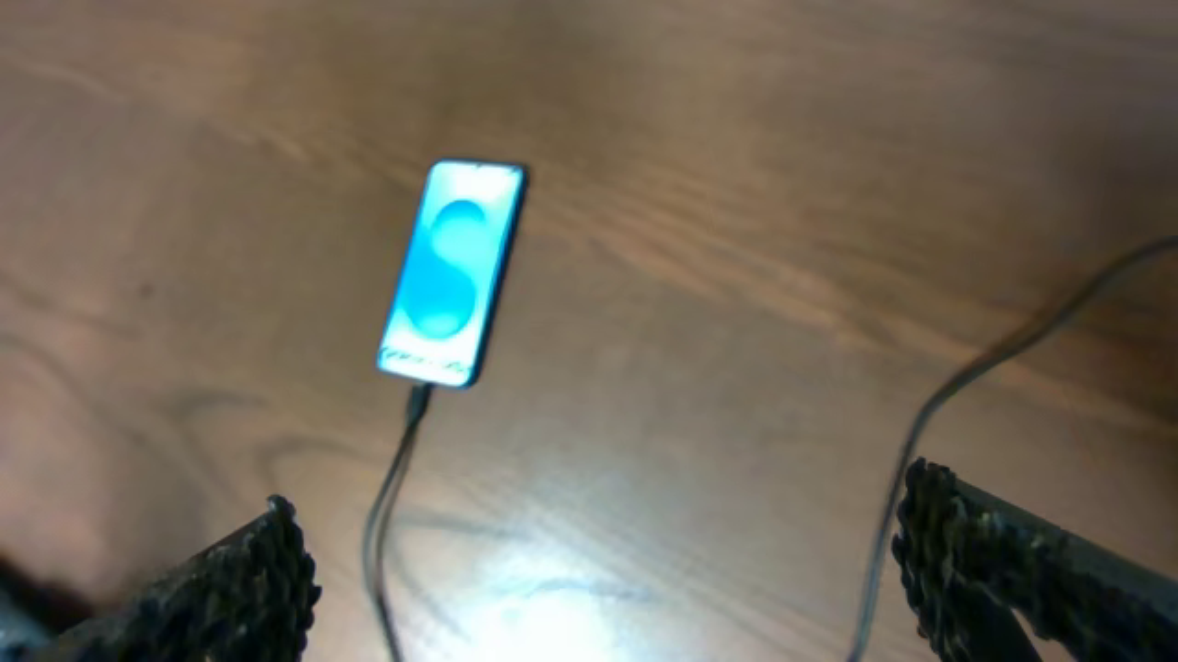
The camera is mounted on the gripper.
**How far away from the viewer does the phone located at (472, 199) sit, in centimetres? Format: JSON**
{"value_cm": 42.2}

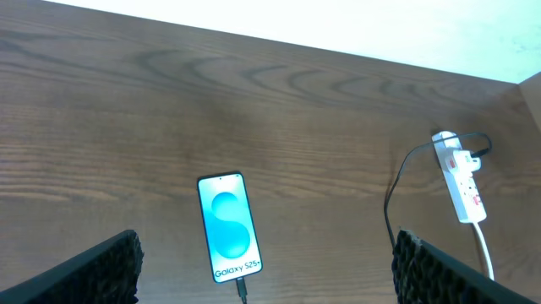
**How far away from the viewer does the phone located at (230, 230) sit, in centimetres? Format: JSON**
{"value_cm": 42.3}

